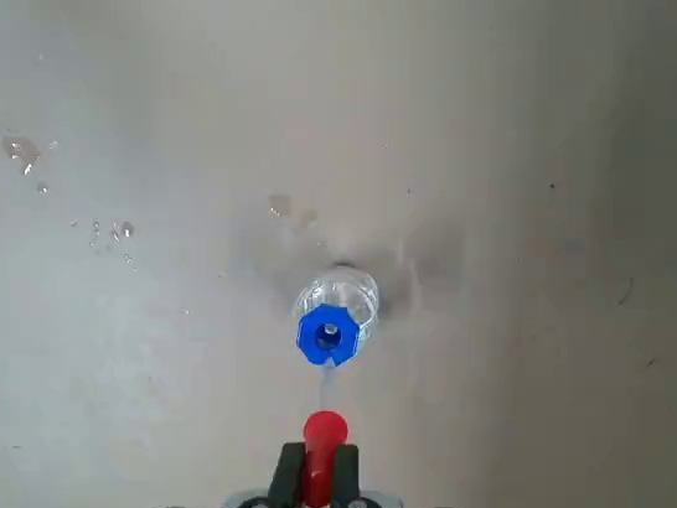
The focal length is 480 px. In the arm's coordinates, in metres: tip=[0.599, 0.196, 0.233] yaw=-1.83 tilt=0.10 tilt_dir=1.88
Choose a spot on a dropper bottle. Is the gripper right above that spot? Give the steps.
Dropper bottle: at (336, 316)
Going straight down, the gripper lands at: (353, 358)
Error right in the picture ~ -0.010 m
Error up in the picture ~ 0.024 m
Picture right, in the arm's axes = (cos(yaw), sin(yaw)) = (cos(-1.83), sin(-1.83)) = (-0.256, -0.967)
Picture up, in the arm's axes = (-sin(yaw), cos(yaw)) = (0.967, -0.256)
Move = error right * picture right + error up * picture up = -0.010 * (-0.256, -0.967) + 0.024 * (0.967, -0.256) = (0.026, 0.004) m
Goal = tip + move = (0.599, 0.196) + (0.026, 0.004) = (0.625, 0.200) m
Length of the move = sqrt(0.026**2 + 0.004**2) = 0.026 m
Lined up (within 0.02 m)? 0.026 >= 0.02, so no
